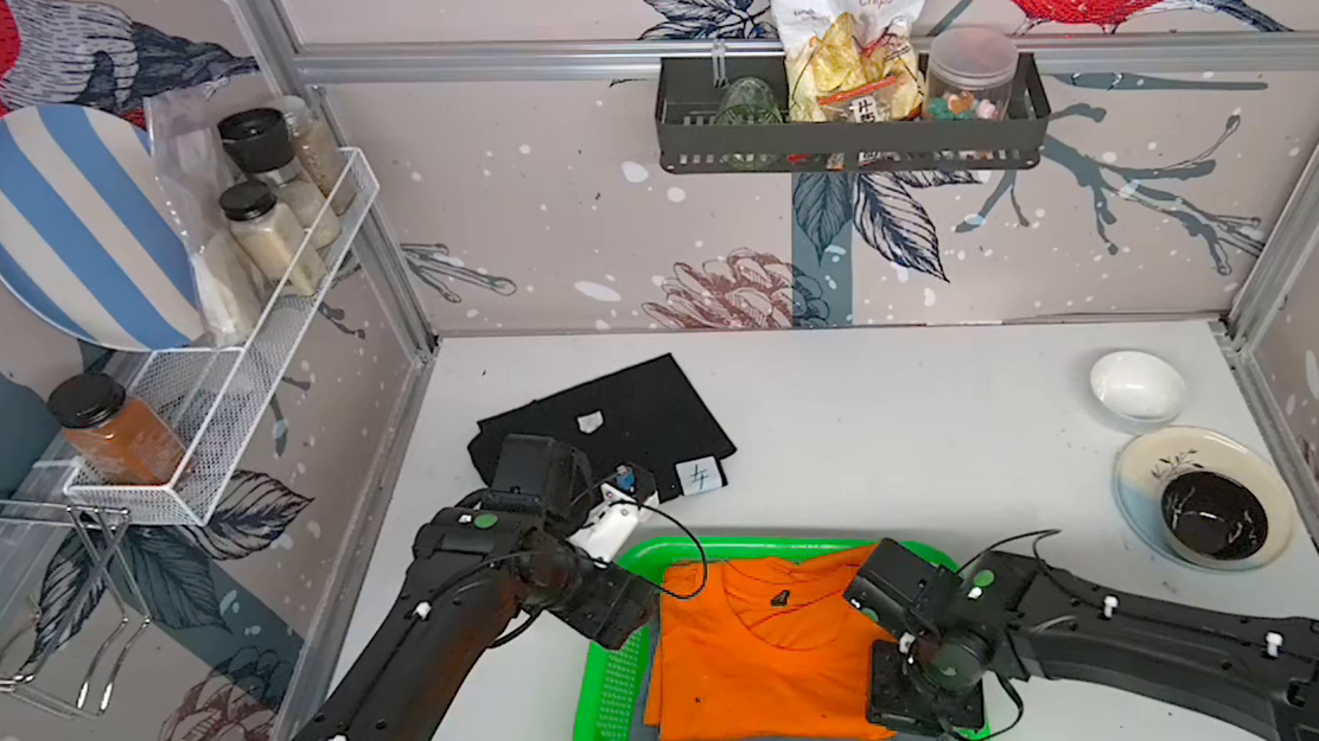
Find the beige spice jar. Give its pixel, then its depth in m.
(281, 251), 0.784 m
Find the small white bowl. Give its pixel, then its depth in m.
(1132, 385), 1.127 m
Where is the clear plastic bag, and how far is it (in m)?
(192, 167), 0.717 m
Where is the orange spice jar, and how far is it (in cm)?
(115, 438), 61.9 cm
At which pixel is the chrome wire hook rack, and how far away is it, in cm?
(68, 630), 69.0 cm
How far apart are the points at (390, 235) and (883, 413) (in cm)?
69.0
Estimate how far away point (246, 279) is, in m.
0.747
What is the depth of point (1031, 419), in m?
1.127
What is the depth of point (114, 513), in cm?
58.9
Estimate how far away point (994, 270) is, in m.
1.243
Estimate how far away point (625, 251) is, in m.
1.192
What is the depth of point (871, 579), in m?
0.676
